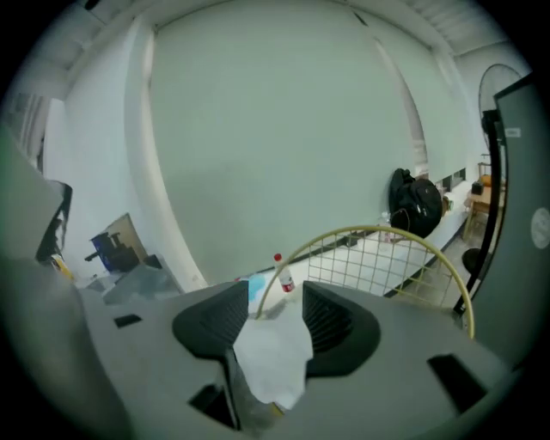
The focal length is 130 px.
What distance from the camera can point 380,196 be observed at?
70.5 centimetres

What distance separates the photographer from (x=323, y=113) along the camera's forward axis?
533mm

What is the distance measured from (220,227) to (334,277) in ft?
2.00

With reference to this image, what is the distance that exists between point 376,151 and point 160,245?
1.25 meters

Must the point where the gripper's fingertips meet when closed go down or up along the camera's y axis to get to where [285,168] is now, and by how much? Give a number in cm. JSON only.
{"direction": "up", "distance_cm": 28.1}

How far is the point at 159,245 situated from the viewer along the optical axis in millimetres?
425

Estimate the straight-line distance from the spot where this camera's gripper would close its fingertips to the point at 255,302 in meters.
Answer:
0.60

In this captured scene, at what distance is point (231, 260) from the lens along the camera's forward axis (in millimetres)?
620

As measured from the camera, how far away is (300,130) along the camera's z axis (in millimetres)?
536

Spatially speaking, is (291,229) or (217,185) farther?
(291,229)

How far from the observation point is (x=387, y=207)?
736mm

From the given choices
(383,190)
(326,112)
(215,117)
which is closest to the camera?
(215,117)

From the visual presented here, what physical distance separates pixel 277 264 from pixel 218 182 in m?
0.44

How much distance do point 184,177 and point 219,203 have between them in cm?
20.8

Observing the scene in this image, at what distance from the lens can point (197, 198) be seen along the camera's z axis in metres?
0.54

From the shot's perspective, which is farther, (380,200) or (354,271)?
(380,200)

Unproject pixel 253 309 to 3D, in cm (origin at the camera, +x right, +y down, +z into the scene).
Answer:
(-10.7, 43.8, 53.4)

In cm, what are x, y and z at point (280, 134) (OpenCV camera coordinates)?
(2.2, -37.9, 52.9)

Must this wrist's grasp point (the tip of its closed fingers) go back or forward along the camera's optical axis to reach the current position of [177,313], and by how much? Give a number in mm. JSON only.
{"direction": "back", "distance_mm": 66}

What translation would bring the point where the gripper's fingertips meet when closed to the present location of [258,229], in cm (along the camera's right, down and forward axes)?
(-7.6, 0.1, 50.4)

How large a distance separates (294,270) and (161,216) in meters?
0.72

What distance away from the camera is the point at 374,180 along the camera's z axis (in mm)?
673

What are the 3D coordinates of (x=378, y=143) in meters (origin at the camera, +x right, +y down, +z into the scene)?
(0.652, -0.473, 0.623)

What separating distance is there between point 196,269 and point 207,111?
2.558ft

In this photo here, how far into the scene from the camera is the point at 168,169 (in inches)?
19.03

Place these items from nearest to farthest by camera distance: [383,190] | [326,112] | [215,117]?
[215,117] → [326,112] → [383,190]

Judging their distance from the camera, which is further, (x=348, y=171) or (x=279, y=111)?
(x=348, y=171)
